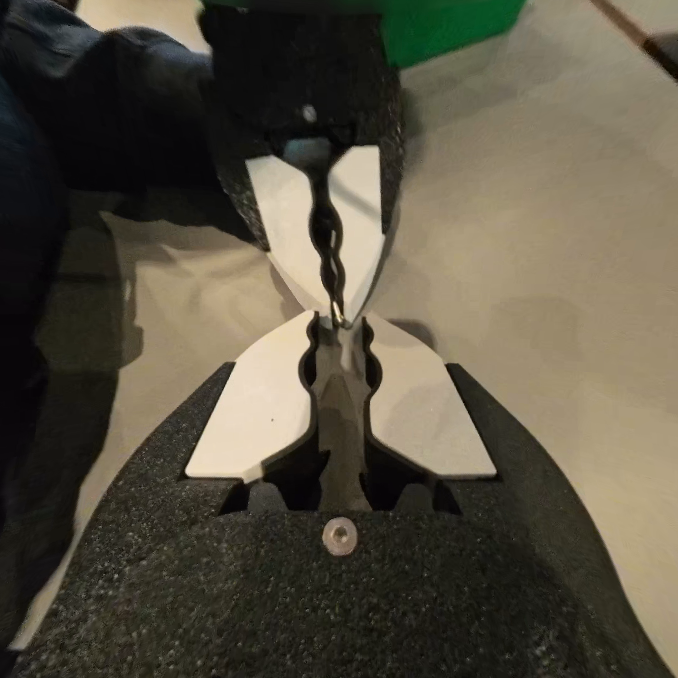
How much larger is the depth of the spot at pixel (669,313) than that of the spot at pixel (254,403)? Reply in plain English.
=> The camera's distance to the spot at pixel (669,313) is greater than its distance to the spot at pixel (254,403) by 3.9 inches.
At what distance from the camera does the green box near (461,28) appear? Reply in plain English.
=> In camera coordinates, the green box near (461,28) has a depth of 10.7 inches.
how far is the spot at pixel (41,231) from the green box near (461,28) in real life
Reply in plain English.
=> A straight line from the green box near (461,28) to the spot at pixel (41,231) would be 15.2 inches long.
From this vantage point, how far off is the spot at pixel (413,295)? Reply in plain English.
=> The distance between the lens and the spot at pixel (413,295) is 7.3 inches.
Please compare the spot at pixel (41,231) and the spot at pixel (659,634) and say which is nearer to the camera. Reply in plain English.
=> Between the spot at pixel (41,231) and the spot at pixel (659,634), the one closer to the camera is the spot at pixel (659,634).
